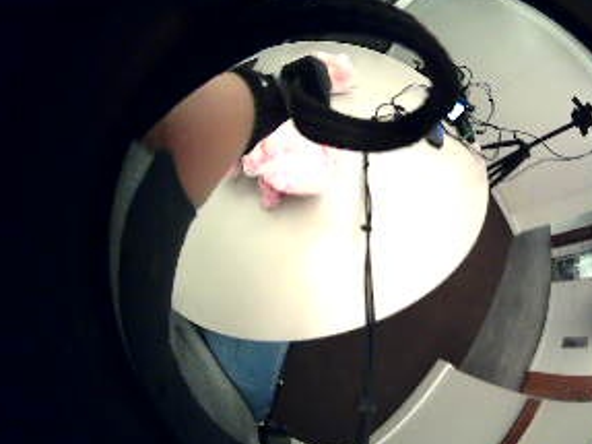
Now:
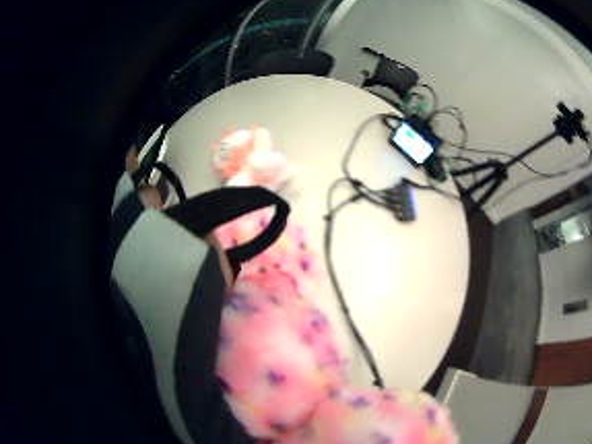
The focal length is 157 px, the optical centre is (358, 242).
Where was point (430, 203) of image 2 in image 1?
[457, 147]
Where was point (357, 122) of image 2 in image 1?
[405, 84]
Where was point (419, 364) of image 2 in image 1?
[434, 264]
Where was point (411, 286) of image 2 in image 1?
[433, 187]
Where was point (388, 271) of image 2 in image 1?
[415, 167]
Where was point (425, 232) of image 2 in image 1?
[450, 161]
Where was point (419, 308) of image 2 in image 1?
[439, 209]
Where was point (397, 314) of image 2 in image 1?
[418, 201]
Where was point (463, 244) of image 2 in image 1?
[483, 189]
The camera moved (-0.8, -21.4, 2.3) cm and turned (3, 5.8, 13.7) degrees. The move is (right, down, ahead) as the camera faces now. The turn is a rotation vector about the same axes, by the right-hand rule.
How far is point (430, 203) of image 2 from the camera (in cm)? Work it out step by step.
In image 1: (457, 147)
Lens distortion: too large to triangulate
Estimated depth ≈ 37.8 cm
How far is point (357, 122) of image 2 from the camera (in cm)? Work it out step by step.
In image 1: (405, 84)
Lens distortion: too large to triangulate
Estimated depth ≈ 40.2 cm
